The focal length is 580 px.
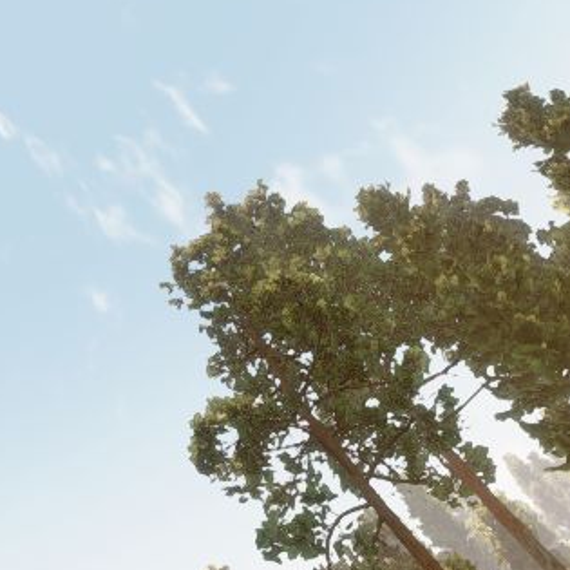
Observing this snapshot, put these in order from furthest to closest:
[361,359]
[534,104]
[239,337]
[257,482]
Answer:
[534,104] → [239,337] → [361,359] → [257,482]

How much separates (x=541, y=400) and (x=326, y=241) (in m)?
25.2

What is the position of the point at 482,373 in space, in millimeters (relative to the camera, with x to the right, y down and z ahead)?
(17615, 8126, 57739)

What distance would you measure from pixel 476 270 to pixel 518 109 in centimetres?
1552

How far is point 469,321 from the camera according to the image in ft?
177

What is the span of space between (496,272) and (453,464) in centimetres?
1714

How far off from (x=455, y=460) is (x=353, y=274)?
1830cm

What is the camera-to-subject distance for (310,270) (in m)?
57.7

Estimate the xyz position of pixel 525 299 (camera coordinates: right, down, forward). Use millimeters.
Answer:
(20708, 1180, 55714)

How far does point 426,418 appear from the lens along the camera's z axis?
42216 millimetres

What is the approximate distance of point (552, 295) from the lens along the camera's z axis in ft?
173

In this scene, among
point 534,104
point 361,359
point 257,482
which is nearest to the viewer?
point 257,482

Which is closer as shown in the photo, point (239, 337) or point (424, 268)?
point (239, 337)

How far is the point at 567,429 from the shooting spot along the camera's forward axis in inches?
2028

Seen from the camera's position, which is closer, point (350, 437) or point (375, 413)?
point (375, 413)

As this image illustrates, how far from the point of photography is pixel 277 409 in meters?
37.6

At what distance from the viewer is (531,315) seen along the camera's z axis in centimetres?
5398

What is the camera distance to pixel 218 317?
4666 cm

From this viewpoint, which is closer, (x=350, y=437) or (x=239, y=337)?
(x=350, y=437)

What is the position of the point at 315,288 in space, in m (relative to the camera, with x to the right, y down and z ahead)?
(1.92, 0.23, 44.04)

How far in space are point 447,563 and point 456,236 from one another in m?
31.4

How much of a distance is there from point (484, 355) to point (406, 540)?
73.8 ft

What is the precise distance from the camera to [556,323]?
164 ft
